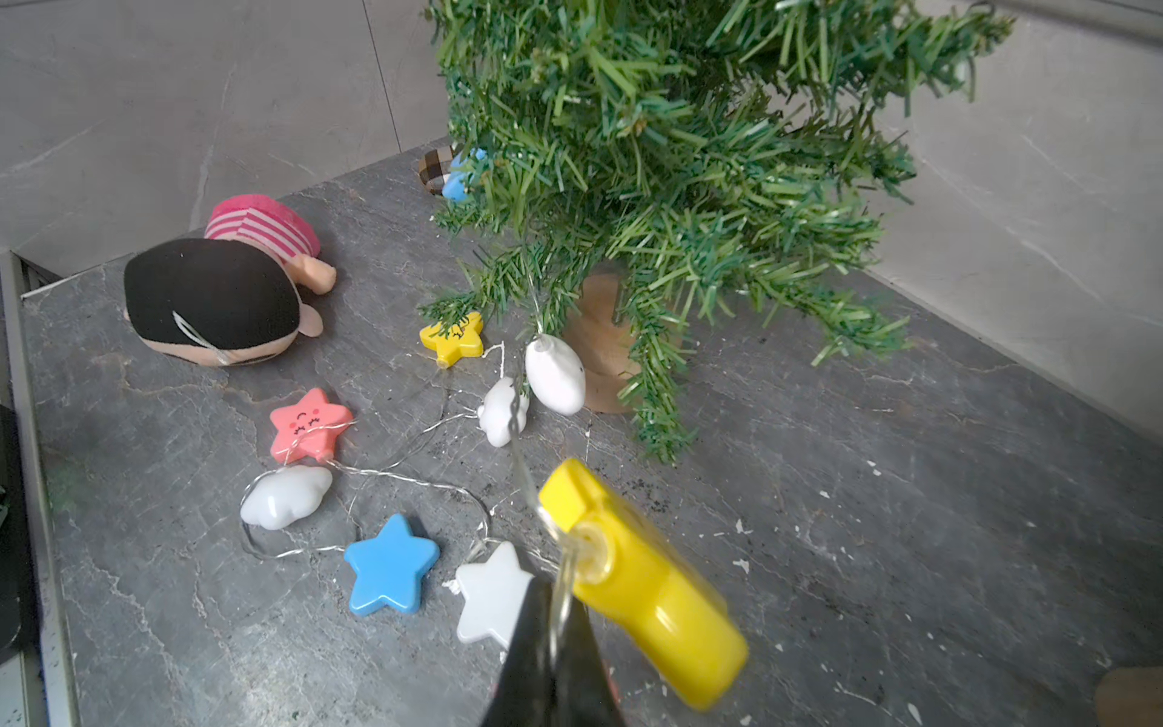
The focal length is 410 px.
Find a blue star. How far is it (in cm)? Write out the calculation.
Position in the image: (394, 558)
Endpoints: (351, 566), (436, 561)
Size in the image = √((436 - 351)² + (566 - 561)²) = 85 px
Real size ≈ 5.2 cm
Depth = focal length · real size / size in the image = 410 · 5.2 / 85 = 25.1 cm
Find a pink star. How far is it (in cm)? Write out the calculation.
Position in the image: (300, 420)
Endpoints: (310, 390), (312, 456)
Size in the image = √((312 - 310)² + (456 - 390)²) = 66 px
Real size ≈ 5.3 cm
Depth = focal length · real size / size in the image = 410 · 5.3 / 66 = 32.9 cm
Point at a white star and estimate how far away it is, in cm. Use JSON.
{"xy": [494, 581], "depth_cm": 27.1}
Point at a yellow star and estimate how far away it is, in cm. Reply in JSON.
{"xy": [462, 341], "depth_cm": 36.0}
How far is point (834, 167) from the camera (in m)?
0.184
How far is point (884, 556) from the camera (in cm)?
28.7
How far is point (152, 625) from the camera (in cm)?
25.0
